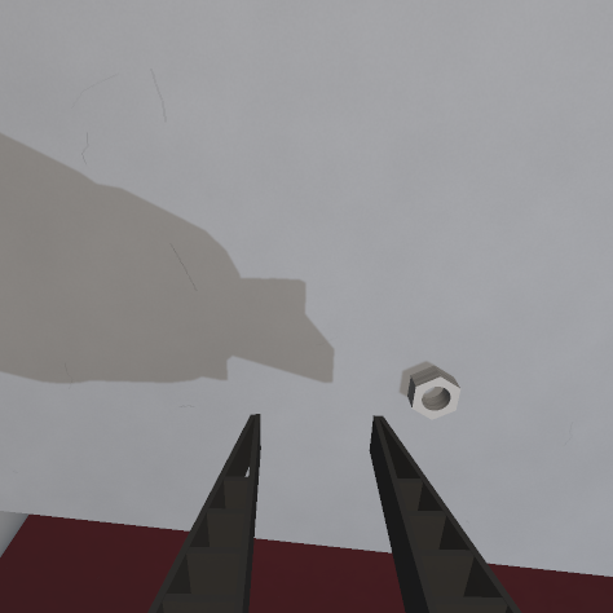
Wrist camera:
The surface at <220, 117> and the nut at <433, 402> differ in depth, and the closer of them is the surface at <220, 117>.
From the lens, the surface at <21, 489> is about 19.5 centimetres away.
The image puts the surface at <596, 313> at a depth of 16.7 centimetres.
